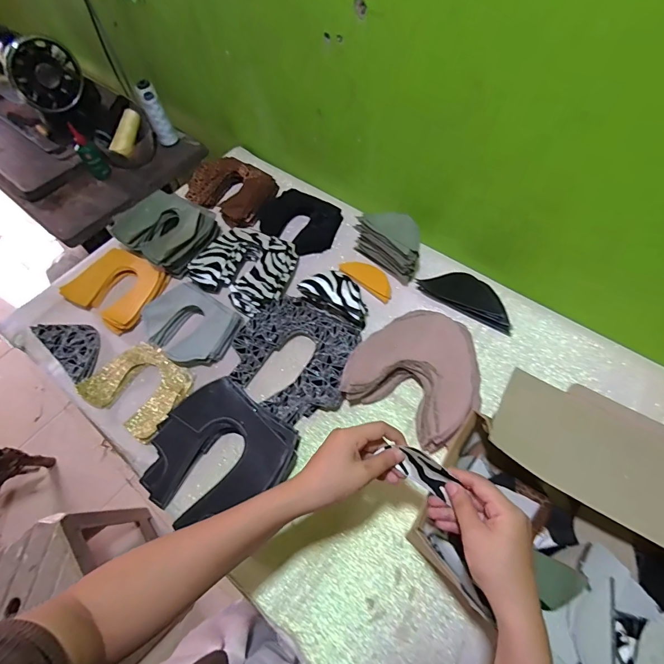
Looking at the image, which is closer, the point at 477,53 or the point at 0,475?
the point at 477,53

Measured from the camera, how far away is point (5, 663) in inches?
8.74

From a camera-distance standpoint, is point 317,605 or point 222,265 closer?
point 317,605

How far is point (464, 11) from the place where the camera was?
1.403 feet

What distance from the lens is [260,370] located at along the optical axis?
622 millimetres

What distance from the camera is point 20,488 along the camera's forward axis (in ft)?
4.104

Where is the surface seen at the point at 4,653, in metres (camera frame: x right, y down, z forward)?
(-0.191, 0.188, 0.226)

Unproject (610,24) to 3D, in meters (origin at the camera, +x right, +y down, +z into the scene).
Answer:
(0.285, -0.315, 0.396)

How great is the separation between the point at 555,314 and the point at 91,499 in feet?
4.535

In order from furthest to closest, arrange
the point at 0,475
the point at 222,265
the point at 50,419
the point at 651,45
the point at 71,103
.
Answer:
the point at 50,419
the point at 0,475
the point at 71,103
the point at 222,265
the point at 651,45

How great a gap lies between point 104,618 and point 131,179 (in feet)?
2.875

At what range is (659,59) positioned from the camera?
0.389 m

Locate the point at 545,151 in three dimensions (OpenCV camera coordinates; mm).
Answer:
(264, -224, 479)

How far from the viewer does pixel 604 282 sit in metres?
0.521

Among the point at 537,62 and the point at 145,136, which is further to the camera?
the point at 145,136

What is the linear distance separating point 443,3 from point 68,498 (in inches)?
61.42

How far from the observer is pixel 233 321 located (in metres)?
0.644

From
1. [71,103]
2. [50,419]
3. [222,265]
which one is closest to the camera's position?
[222,265]

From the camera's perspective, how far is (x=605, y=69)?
1.357 ft

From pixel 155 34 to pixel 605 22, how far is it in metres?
0.846

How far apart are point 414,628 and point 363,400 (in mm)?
280

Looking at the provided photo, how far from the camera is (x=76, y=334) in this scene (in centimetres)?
66.5

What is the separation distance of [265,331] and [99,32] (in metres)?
0.848
